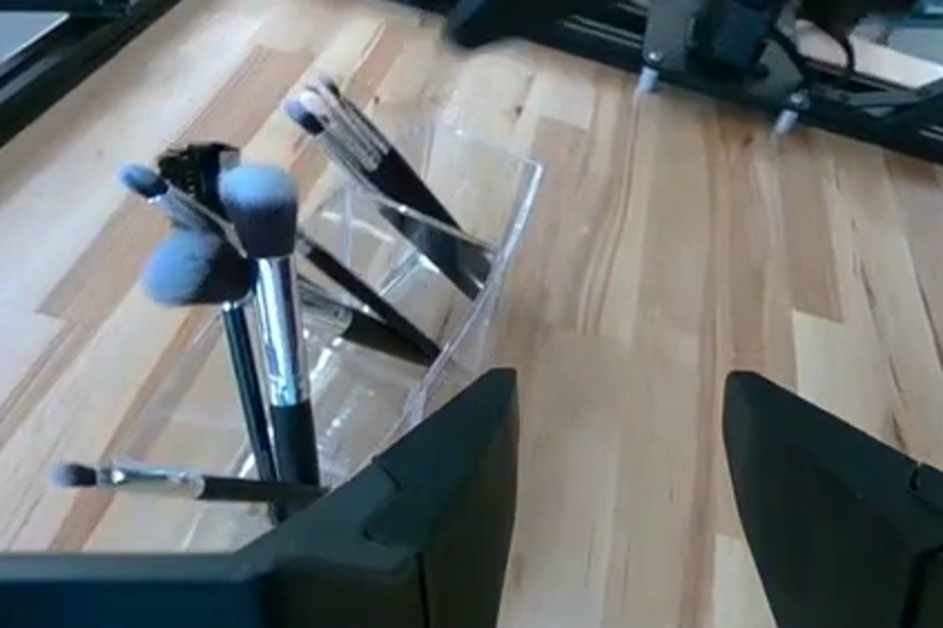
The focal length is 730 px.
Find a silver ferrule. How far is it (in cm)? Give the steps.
Position in the image: (279, 299)
Endpoints: (273, 260), (290, 404)
Span in pixels = √((290 - 273)² + (404 - 260)²) = 145 px
True span ≈ 4.4 cm
Distance from the camera = focal length · true span / span in pixels = 730 · 4.4 / 145 = 22.2 cm
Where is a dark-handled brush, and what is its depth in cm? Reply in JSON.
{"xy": [199, 275], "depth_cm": 19.1}
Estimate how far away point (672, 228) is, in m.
0.426
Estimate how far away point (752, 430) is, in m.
0.094
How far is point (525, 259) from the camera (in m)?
0.380
